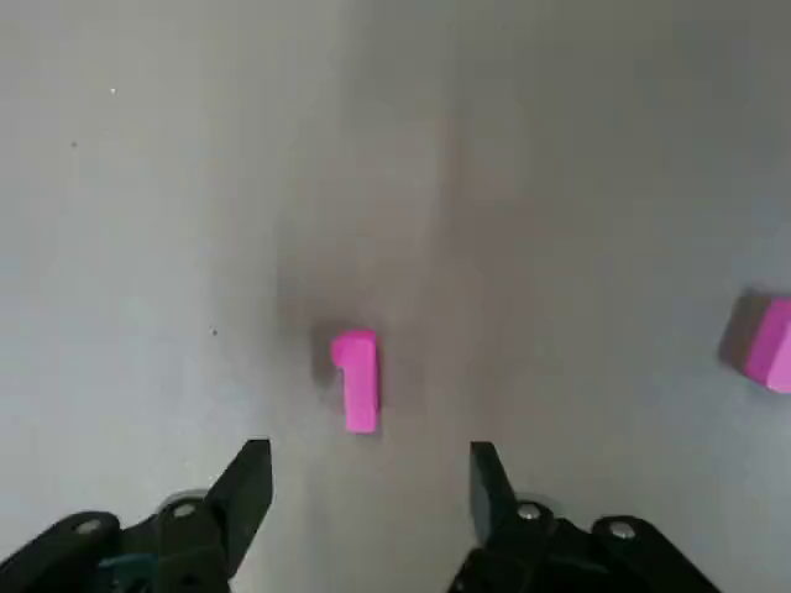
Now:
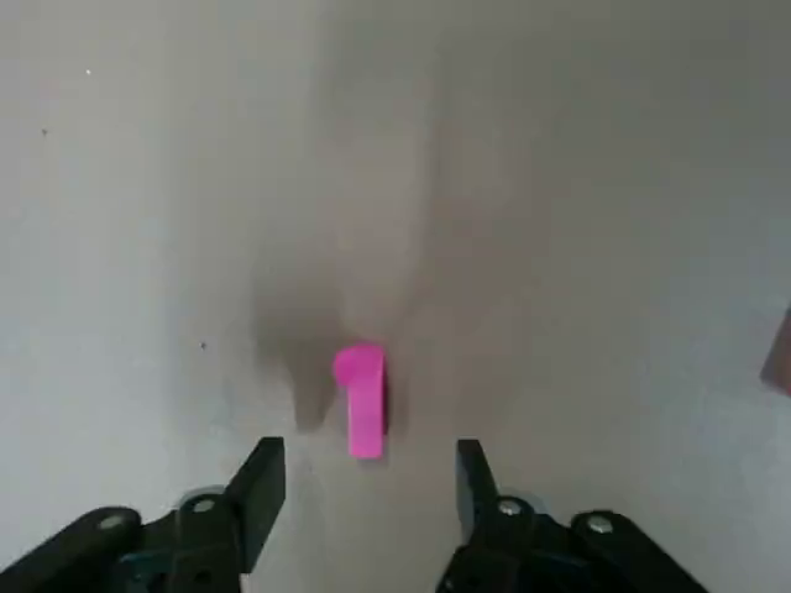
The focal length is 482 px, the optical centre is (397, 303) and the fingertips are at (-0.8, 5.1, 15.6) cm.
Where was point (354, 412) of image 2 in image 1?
[350, 391]
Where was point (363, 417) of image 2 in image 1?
[358, 396]
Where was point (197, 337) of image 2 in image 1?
[208, 325]
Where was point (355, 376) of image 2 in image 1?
[351, 359]
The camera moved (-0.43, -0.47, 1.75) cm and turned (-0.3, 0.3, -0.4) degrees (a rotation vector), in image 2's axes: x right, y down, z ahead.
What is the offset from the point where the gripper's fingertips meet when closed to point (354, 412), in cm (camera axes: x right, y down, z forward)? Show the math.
Match in image 1: (350, 391)
Lens distortion: small
Without the rotation = (350, 391) rotated by (0.3, -0.3, 0.4) degrees = (347, 388)
Shift in y = 388 - 412 = -24 px
Pixels from centre = 388 - 303 = 85 px
Depth = (focal length · move down - pixels from centre · move ahead) / shift = (482 · (-0.47) - 85 · 1.75) / (-24) = (-226.54 - 148.75) / (-24) = -375.29 / (-24) = 15.6 cm
Right of the camera = (x - centre x) · depth / focal length = (354 - 397) · 15.6 / 482 = -1.4 cm
Down from the camera = (y - centre y) · depth / focal length = (412 - 303) · 15.6 / 482 = 3.5 cm
From the fingertips = (right, down, depth) - fingertips = (-1.4, 3.5, 15.6) - (-0.8, 5.1, 15.6) = (-0.6, -1.6, 0.0) cm
Between the fingers? maybe
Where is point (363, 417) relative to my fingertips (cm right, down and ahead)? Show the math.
Match in image 1: (358, 396)
Lens distortion: small
Without the rotation = (358, 396) rotated by (0.3, -0.3, 0.4) degrees = (355, 393)
Shift in y = 393 - 417 = -24 px
Pixels from centre = 393 - 303 = 90 px
Depth = (focal length · move down - pixels from centre · move ahead) / shift = (482 · (-0.47) - 90 · 1.75) / (-24) = (-226.54 - 157.5) / (-24) = -384.04 / (-24) = 16.0 cm
Right of the camera = (x - centre x) · depth / focal length = (363 - 397) · 16.0 / 482 = -1.1 cm
Down from the camera = (y - centre y) · depth / focal length = (417 - 303) · 16.0 / 482 = 3.8 cm
From the fingertips = (right, down, depth) - fingertips = (-1.1, 3.8, 16.0) - (-0.8, 5.1, 15.6) = (-0.3, -1.3, 0.4) cm
Between the fingers? maybe
